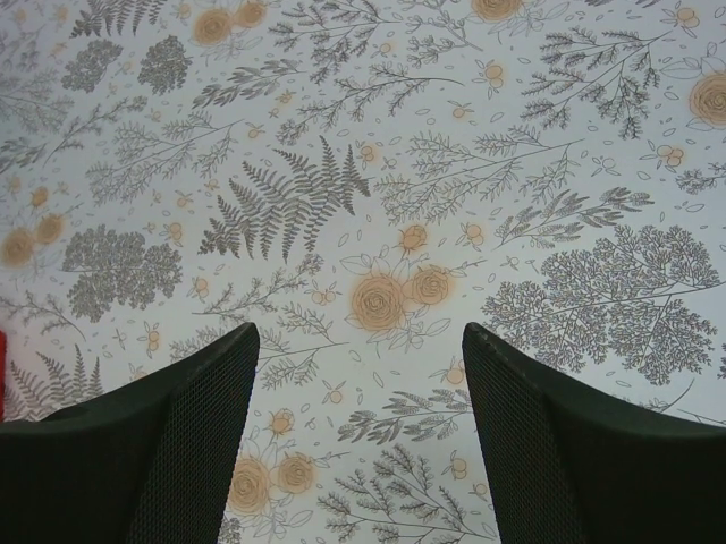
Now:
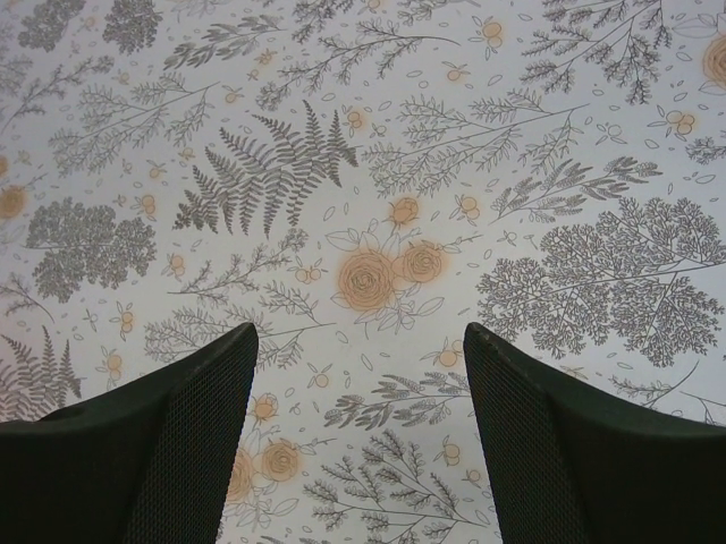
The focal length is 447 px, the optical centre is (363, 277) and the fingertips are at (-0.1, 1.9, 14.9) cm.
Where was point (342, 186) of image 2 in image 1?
[355, 214]
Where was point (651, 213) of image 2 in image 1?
[645, 239]
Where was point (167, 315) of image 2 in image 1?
[191, 334]
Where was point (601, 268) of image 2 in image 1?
[599, 290]
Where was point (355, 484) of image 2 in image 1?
[367, 497]
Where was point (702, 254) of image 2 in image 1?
[694, 278]
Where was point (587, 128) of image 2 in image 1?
[583, 161]
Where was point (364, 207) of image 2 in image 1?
[376, 234]
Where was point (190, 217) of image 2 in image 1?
[214, 242]
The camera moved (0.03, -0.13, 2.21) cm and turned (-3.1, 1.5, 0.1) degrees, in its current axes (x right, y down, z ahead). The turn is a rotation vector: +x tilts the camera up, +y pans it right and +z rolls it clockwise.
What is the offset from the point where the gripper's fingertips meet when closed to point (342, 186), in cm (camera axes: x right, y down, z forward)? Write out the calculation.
Match in image 1: (355, 214)
Lens distortion: small
With the camera's turn undone = (355, 214) rotated by (3.1, -1.5, -0.1) degrees = (343, 189)
Shift in y = 189 − 186 = 3 px, too small to triangulate
Depth ≈ 32.9 cm
Right of the camera = (x − centre x) × depth ÷ focal length = (342 − 363) × 32.9 ÷ 447 = -1.5 cm
Down from the camera = (y − centre y) × depth ÷ focal length = (186 − 277) × 32.9 ÷ 447 = -6.7 cm
From the fingertips = (right, down, depth) − fingertips = (-1.5, -6.7, 32.9) − (-0.1, 1.9, 14.9) = (-1.4, -8.6, 18.0) cm
Between the fingers? no
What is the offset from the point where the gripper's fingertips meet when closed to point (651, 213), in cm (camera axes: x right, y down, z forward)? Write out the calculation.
Match in image 1: (645, 239)
Lens distortion: small
With the camera's turn undone = (645, 239) rotated by (3.1, -1.5, -0.1) degrees = (630, 215)
Shift in x = 630 − 651 = -21 px
Pixels from centre = 630 − 363 = 267 px
Depth = (focal length × move right − pixels from centre × move ahead) ÷ shift = (447 × 0.03 − 267 × 2.21) ÷ (-21) = (13.41 − 590.07) ÷ (-21) = -576.66 ÷ (-21) = 27.5 cm
Right of the camera ≈ 18.0 cm
Down from the camera ≈ -4.0 cm
From the fingertips = (right, down, depth) − fingertips = (18.0, -4.0, 27.5) − (-0.1, 1.9, 14.9) = (18.1, -5.9, 12.6) cm
Between the fingers? no
